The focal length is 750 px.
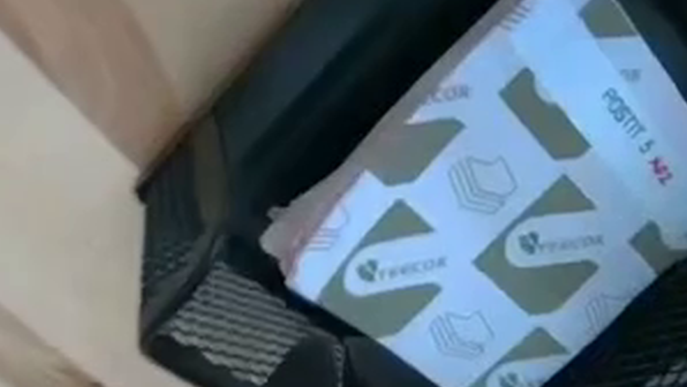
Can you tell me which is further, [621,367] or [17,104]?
[621,367]

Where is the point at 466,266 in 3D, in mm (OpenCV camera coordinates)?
(25, 15, 157)

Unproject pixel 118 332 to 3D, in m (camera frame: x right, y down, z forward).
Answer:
(-0.050, 0.031, 0.164)

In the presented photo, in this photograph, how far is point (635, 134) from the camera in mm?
156

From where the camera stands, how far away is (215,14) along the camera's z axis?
0.137 m

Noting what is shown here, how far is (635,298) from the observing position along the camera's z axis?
17.4cm

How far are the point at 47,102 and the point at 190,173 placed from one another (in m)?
0.034

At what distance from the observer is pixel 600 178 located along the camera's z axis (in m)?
0.158

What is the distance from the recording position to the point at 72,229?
151mm

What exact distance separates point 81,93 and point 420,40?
6.4cm

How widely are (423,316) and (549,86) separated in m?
0.052

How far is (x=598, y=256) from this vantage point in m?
0.166

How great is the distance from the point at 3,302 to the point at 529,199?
0.113 m

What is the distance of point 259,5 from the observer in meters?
0.138

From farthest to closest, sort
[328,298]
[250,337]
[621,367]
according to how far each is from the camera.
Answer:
1. [621,367]
2. [328,298]
3. [250,337]

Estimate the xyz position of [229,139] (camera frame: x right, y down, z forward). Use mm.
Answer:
(-20, -9, 130)

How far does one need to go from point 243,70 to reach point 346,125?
0.88 inches

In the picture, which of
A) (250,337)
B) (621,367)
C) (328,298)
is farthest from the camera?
(621,367)

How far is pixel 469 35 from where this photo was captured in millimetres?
140

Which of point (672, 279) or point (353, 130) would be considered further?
point (672, 279)

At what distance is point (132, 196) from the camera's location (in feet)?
0.492

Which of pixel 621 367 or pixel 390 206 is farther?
pixel 621 367
